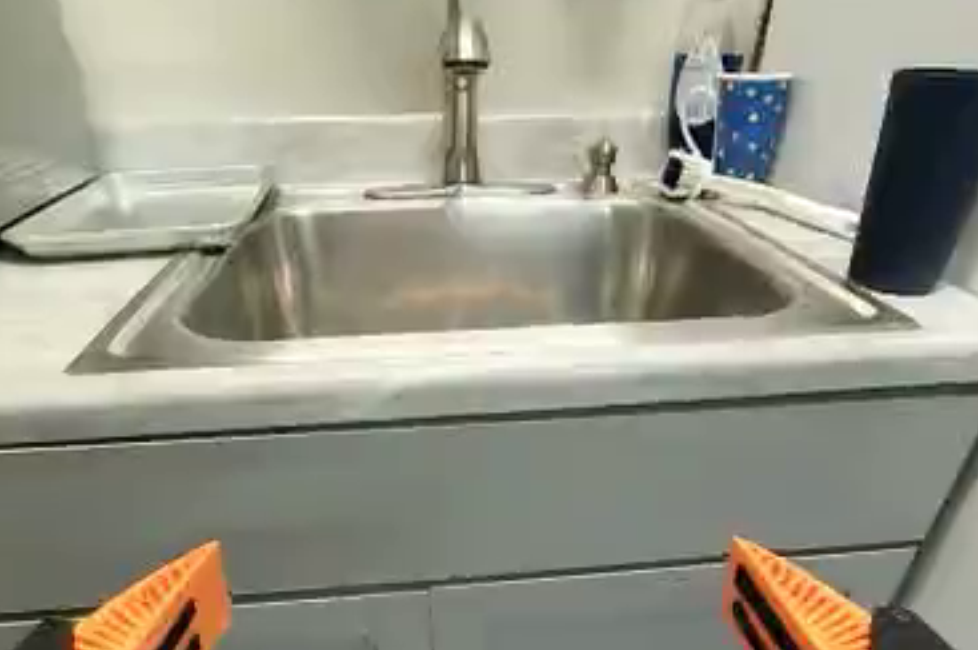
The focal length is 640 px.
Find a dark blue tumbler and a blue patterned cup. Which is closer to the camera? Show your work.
Dark blue tumbler: pixel (931, 182), depth ≈ 49.1 cm
Blue patterned cup: pixel (752, 126), depth ≈ 79.6 cm
Comparison: 49.1 < 79.6
Closer to the camera: dark blue tumbler
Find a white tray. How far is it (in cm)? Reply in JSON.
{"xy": [137, 209], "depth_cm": 77.9}
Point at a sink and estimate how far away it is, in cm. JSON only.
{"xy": [483, 270], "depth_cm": 87.2}
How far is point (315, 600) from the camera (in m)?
0.531
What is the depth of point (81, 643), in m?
0.133
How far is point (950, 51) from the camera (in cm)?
55.3
